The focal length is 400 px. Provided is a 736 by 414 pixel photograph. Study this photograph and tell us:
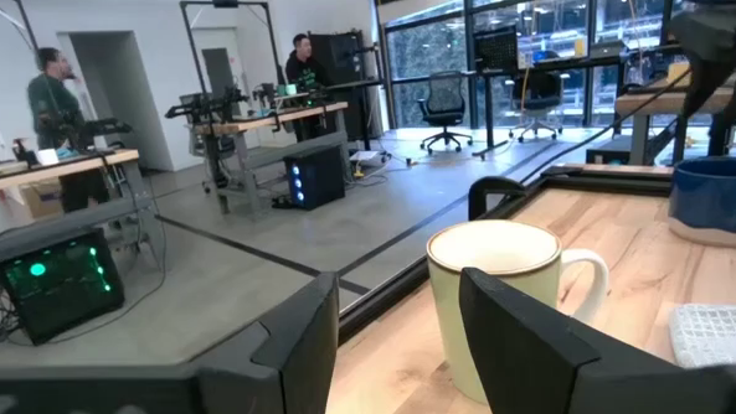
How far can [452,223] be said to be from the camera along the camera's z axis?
2.783m

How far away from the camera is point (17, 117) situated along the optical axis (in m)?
3.623

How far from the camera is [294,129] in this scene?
3558mm

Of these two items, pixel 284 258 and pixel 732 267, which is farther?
pixel 284 258

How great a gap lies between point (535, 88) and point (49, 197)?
4.307m

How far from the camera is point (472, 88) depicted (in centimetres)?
492.3

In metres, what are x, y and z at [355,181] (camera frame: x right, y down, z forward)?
(-0.130, -0.258, 4.116)

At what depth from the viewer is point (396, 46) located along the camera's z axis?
531.9cm

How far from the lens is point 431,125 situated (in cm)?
499.1

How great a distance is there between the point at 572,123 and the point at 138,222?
4.378m

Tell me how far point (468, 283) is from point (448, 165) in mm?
4221

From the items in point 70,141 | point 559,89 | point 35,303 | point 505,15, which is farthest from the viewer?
point 505,15

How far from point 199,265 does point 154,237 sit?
0.367 metres

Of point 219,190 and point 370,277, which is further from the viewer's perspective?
point 219,190

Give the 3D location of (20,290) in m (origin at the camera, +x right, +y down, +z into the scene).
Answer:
(-1.683, 0.405, 1.880)

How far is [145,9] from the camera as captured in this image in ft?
15.318

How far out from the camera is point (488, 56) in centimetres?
370.2
